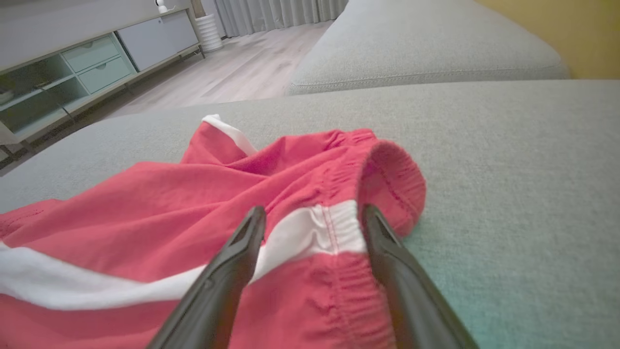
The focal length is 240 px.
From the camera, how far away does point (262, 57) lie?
2180mm

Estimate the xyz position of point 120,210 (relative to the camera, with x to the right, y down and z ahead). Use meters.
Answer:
(-0.121, 0.011, 0.149)

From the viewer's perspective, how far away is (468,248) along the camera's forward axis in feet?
0.42

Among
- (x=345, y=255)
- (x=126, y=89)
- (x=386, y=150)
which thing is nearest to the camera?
(x=345, y=255)

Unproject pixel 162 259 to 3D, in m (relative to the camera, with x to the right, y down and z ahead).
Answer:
(-0.078, 0.035, 0.124)

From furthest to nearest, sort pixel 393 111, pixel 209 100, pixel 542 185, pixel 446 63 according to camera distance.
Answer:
pixel 209 100
pixel 446 63
pixel 393 111
pixel 542 185

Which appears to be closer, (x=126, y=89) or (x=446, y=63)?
(x=446, y=63)

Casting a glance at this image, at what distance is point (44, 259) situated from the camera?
5.12 inches

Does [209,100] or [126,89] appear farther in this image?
[126,89]

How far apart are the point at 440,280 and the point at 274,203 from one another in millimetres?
93

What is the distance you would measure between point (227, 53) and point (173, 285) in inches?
125.24

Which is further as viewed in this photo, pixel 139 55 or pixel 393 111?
pixel 139 55

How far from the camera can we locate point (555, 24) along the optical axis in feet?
1.51

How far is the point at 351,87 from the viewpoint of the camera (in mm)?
485

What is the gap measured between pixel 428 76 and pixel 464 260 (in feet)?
1.39

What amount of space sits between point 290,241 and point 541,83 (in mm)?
351

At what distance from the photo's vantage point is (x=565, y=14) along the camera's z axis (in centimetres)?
42.9

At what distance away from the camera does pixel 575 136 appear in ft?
0.58

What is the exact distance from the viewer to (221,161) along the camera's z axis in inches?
6.80

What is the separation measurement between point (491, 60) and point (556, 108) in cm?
27.2

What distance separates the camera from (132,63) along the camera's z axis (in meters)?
1.90

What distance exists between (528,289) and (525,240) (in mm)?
28

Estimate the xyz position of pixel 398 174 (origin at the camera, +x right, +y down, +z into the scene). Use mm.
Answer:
(48, -10, 131)
